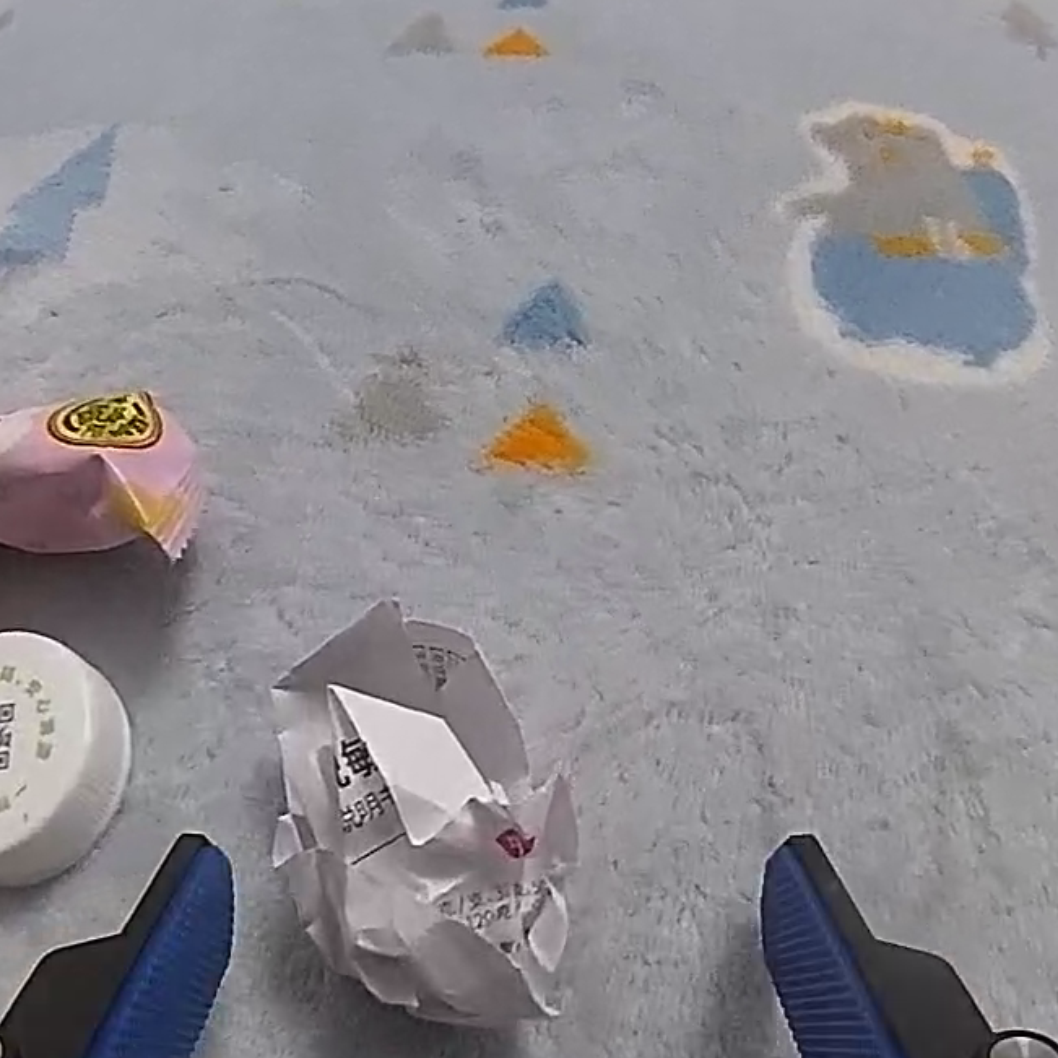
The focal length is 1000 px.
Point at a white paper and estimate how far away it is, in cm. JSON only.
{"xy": [423, 857], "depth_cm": 10.8}
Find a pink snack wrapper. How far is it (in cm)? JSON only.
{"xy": [80, 476], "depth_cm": 13.9}
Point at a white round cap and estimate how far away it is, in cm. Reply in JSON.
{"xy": [17, 740], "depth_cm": 13.6}
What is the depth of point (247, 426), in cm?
17.4
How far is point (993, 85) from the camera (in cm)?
20.7
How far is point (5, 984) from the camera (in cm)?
13.0
